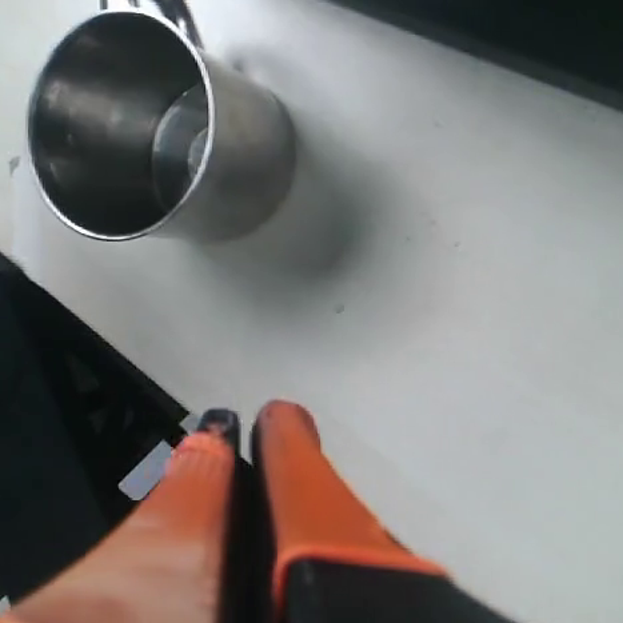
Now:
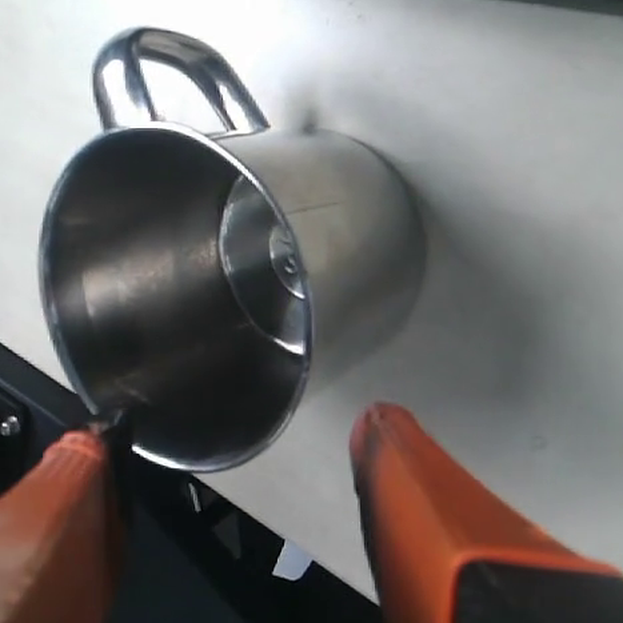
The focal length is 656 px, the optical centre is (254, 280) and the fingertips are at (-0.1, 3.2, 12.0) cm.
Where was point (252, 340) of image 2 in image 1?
[151, 201]
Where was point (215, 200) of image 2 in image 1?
[166, 98]
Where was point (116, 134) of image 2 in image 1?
[129, 13]
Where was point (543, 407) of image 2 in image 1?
[345, 285]
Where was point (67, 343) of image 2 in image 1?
[34, 128]
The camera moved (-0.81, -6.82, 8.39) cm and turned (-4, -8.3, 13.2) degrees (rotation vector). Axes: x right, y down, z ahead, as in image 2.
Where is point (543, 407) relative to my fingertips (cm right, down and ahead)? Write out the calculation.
In image 1: (345, 285)
Lens distortion: small
Corrected for the turn = (345, 285) rotated by (4, 8.3, -13.2) degrees = (437, 206)
Parallax in y = 206 - 407 = -201 px
Pixels from centre = 206 - 280 = -74 px
Depth = (focal length * move down - pixels from centre * move ahead) / parallax = (656 * (-6.82) - (-74) * 8.39) / (-201) = (-4473.92 - (-620.86)) / (-201) = -3853.06 / (-201) = 19.2 cm
Right of the camera = (x - centre x) * depth / focal length = (543 - 254) * 19.2 / 656 = 8.5 cm
Down from the camera = (y - centre y) * depth / focal length = (407 - 280) * 19.2 / 656 = 3.7 cm
From the fingertips = (right, down, depth) - fingertips = (8.5, 3.7, 19.2) - (-0.1, 3.2, 12.0) = (8.6, 0.5, 7.2) cm
Would the fingertips close on that exact spot? no
